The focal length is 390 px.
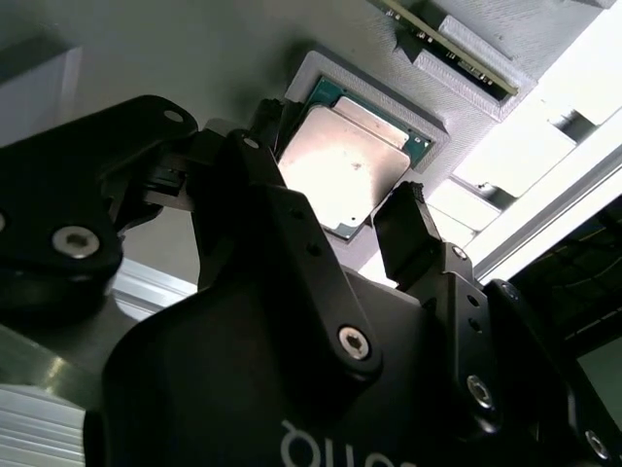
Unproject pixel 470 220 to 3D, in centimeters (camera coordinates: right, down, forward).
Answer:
(7.6, -0.6, 18.0)

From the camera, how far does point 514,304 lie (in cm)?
11.1

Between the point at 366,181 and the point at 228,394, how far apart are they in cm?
10.0

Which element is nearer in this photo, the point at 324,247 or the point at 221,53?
the point at 324,247

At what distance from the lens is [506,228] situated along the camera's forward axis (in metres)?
0.182

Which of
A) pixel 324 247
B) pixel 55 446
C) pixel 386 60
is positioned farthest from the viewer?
pixel 55 446

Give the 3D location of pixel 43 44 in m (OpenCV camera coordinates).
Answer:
(-0.088, -0.062, 0.126)

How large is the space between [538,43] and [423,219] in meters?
0.068

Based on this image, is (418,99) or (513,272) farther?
(513,272)

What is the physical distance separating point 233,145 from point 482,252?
5.54 inches

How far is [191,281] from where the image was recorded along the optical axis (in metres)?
0.202

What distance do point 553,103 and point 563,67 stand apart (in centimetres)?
1.4

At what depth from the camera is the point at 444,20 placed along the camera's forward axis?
10.1 cm

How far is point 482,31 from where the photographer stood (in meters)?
0.123

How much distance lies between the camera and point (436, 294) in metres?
0.106

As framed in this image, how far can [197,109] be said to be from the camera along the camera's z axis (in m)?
0.142

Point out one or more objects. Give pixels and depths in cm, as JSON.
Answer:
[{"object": "cpu", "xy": [345, 170], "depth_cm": 14.0}]

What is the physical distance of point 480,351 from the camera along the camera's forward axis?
85mm
